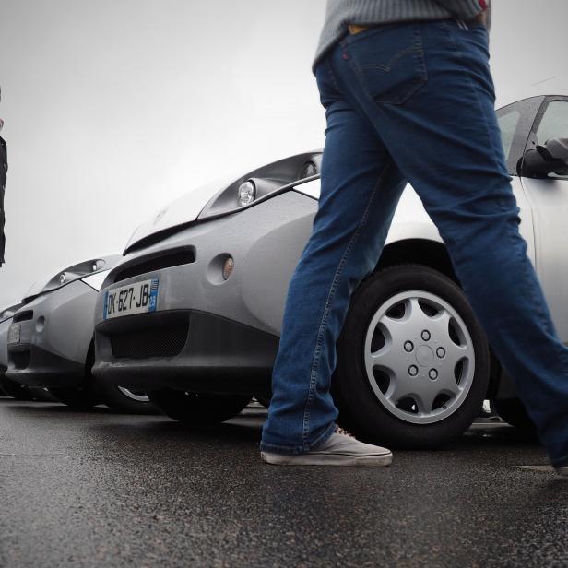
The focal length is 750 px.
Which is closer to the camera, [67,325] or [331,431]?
[331,431]

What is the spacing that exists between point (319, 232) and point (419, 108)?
1.47 ft

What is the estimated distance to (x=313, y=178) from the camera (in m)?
2.74

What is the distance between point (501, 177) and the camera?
1.87 metres

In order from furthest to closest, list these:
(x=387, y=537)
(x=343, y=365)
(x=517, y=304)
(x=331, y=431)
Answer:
(x=343, y=365) → (x=331, y=431) → (x=517, y=304) → (x=387, y=537)

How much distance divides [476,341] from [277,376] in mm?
927

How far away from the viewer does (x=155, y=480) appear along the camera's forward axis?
1.79 m

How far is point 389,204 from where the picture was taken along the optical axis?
219 centimetres

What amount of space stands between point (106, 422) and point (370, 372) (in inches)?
70.6

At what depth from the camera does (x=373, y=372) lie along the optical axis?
258 centimetres

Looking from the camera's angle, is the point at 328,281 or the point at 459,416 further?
the point at 459,416

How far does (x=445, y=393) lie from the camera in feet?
8.59

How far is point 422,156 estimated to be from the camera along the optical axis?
1.90m

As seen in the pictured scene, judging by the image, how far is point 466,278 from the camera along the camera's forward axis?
1.85 metres

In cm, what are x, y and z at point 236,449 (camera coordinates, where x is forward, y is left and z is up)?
(254, 16, -56)

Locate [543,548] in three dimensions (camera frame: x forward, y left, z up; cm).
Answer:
(122, -42, -43)

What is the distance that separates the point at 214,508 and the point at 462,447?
1.67 meters

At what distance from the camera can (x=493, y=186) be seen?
1.85m

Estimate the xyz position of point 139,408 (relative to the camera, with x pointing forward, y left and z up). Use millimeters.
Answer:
(4699, 901, -775)

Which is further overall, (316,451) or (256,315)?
(256,315)

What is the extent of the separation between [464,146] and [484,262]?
0.97ft

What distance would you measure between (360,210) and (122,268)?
141 cm

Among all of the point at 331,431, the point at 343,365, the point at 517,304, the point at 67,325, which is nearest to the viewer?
the point at 517,304
